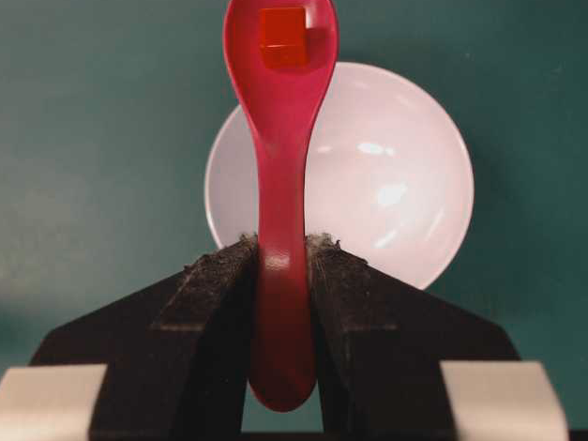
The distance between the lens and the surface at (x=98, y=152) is 438mm.
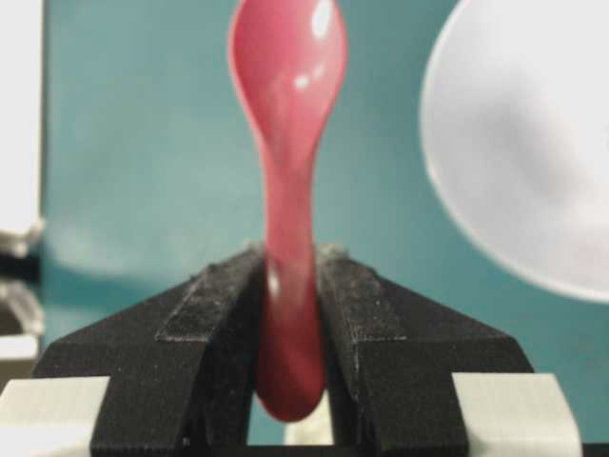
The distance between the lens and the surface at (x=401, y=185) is 326mm.
